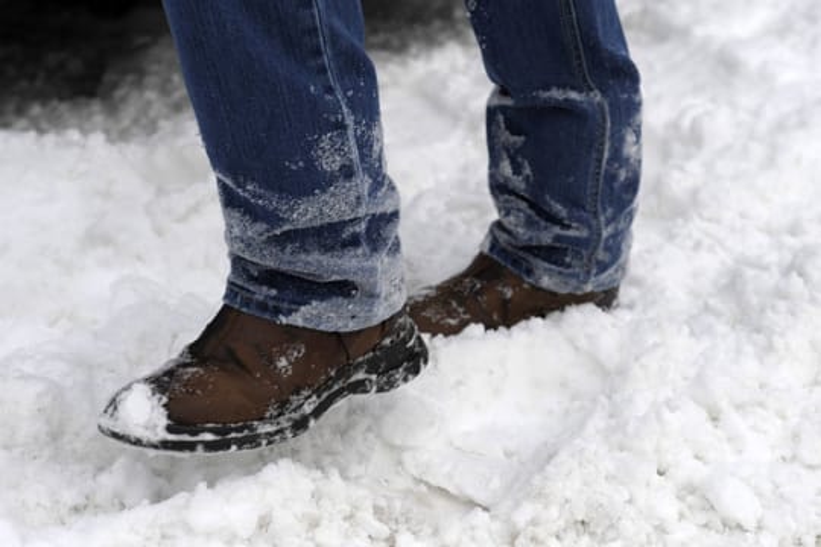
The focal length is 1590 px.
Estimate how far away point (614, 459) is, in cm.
138.6
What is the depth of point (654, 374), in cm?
148.3
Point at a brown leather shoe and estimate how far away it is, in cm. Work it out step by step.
Position in the image: (260, 382)
Endpoints: (99, 424), (421, 342)
Size in pixels = √((421 − 99)² + (424 − 342)²) = 332 px
True size ≈ 28.1 cm
Depth = focal length × true size ÷ size in pixels = 1590 × 28.1 ÷ 332 = 134.6 cm
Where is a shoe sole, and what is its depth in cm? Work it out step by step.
Position in the image: (303, 407)
Endpoints: (114, 438), (424, 353)
Size in pixels = √((424 − 114)² + (438 − 353)²) = 321 px
True size ≈ 27.7 cm
Depth = focal length × true size ÷ size in pixels = 1590 × 27.7 ÷ 321 = 137.2 cm
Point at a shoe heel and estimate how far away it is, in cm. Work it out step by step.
Position in the image: (399, 359)
Endpoints: (374, 391), (417, 330)
Size in pixels = √((417 − 374)² + (391 − 330)²) = 75 px
True size ≈ 6.5 cm
Depth = focal length × true size ÷ size in pixels = 1590 × 6.5 ÷ 75 = 137.8 cm
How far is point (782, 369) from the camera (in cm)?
148.7
